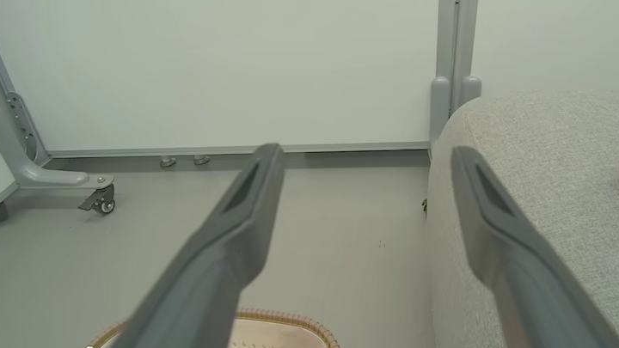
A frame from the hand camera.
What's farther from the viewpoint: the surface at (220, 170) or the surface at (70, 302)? The surface at (220, 170).
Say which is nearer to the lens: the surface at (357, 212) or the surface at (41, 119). The surface at (357, 212).
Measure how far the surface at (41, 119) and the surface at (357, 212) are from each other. 774 millimeters.
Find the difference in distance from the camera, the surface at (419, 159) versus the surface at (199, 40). 137 millimeters.
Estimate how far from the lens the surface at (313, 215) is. 903 millimeters.
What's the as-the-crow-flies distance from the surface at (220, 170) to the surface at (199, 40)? 339 millimeters.
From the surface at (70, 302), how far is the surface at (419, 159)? 762 millimeters.
